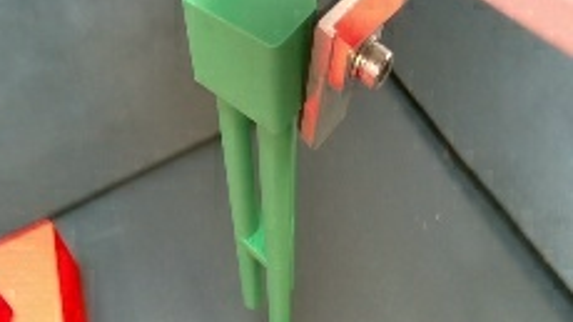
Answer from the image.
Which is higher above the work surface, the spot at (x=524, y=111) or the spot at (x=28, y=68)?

the spot at (x=28, y=68)

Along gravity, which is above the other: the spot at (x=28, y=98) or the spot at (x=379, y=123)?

the spot at (x=28, y=98)

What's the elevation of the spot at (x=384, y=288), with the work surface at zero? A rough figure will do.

0 centimeters

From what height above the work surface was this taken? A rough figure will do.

26 centimeters

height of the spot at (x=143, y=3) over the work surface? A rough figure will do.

8 centimeters

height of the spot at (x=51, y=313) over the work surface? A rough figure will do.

5 centimeters

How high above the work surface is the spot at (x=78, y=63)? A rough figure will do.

6 centimeters

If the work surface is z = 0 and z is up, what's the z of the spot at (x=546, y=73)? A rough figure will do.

6 centimeters

